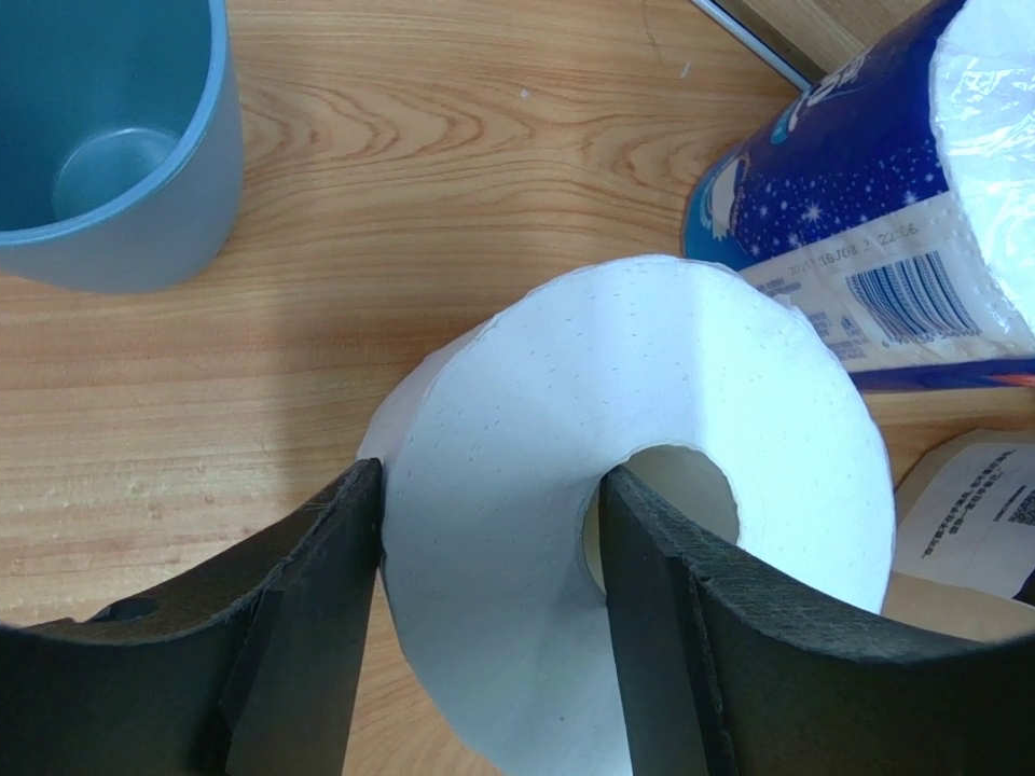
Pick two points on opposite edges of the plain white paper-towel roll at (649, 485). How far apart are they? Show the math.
Physical size ≈ 10.7 cm
Endpoints: (402, 648), (838, 362)
Apparent size = sqrt((838 - 402)^2 + (648 - 362)^2) = 521 px
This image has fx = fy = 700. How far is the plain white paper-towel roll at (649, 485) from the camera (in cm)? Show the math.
Distance from the camera = focal length * physical size / apparent size = 700 * 10.7 / 521 = 14.4 cm
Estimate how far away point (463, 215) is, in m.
0.238
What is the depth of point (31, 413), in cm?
20.5
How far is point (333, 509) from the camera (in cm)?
11.3
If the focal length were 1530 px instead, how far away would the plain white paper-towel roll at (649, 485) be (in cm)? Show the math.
Distance from the camera = focal length * physical size / apparent size = 1530 * 10.7 / 521 = 31.4 cm
